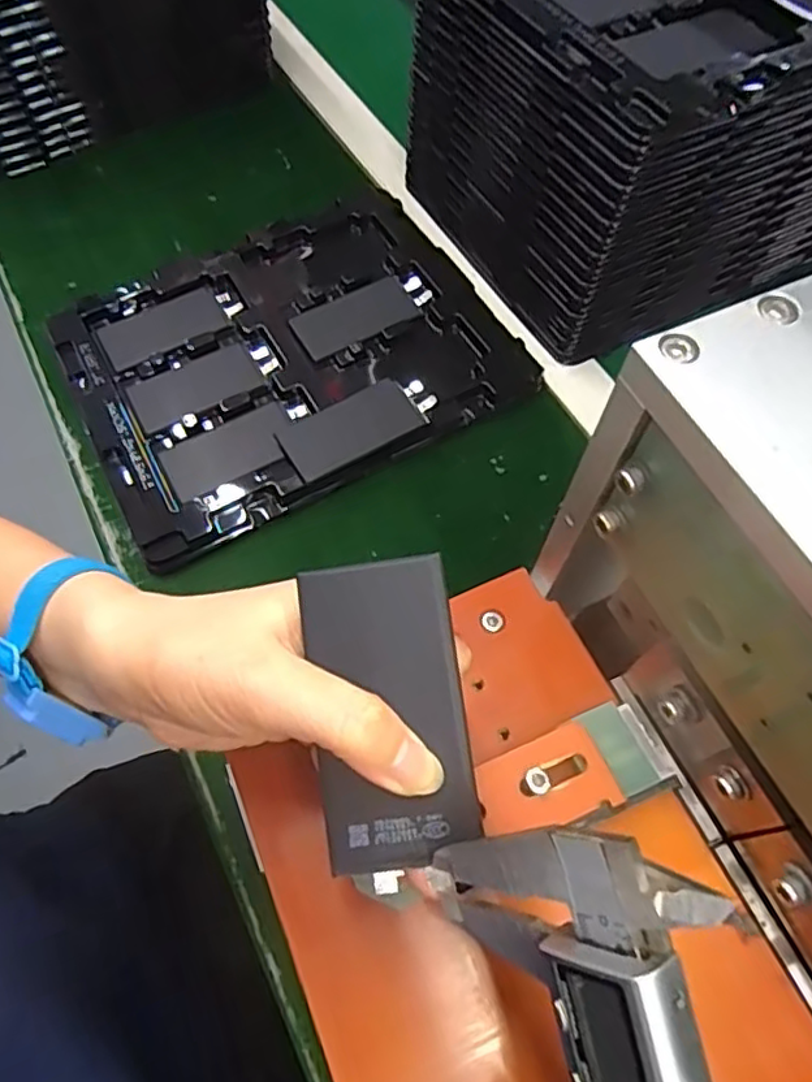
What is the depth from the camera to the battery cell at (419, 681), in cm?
21.0
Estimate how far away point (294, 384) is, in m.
0.476
